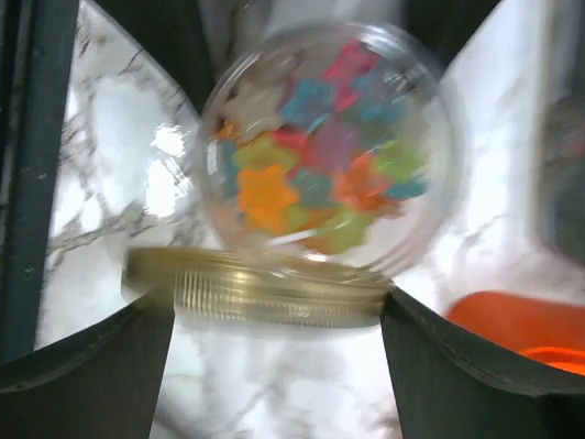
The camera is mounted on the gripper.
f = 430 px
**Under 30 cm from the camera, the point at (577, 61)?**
yes

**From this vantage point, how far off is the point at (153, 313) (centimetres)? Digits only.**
12.8

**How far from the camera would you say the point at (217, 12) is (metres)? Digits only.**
0.177

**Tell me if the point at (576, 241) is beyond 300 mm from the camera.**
no

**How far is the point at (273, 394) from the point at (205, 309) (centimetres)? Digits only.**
11.4

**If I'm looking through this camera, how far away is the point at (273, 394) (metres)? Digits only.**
0.223

